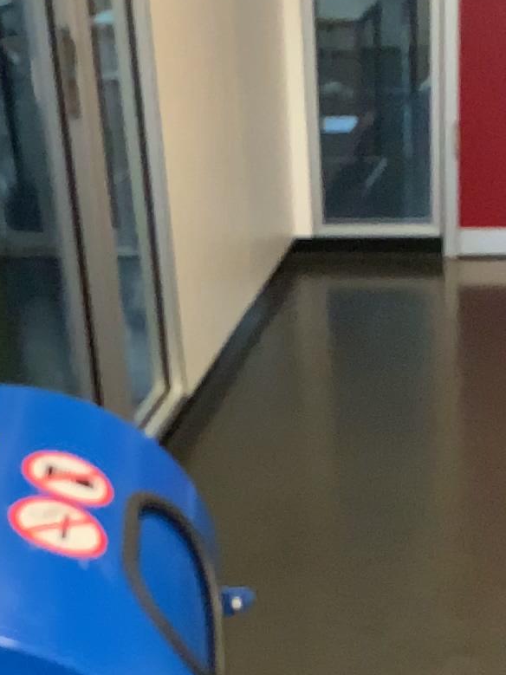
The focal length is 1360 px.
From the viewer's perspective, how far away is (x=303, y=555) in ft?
9.66

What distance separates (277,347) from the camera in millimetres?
4137

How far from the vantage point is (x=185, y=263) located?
368 centimetres

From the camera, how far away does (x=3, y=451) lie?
39.6 inches

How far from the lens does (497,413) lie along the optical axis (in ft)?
11.8

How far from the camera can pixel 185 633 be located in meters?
0.97

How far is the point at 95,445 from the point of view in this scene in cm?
105

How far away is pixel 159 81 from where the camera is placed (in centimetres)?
352
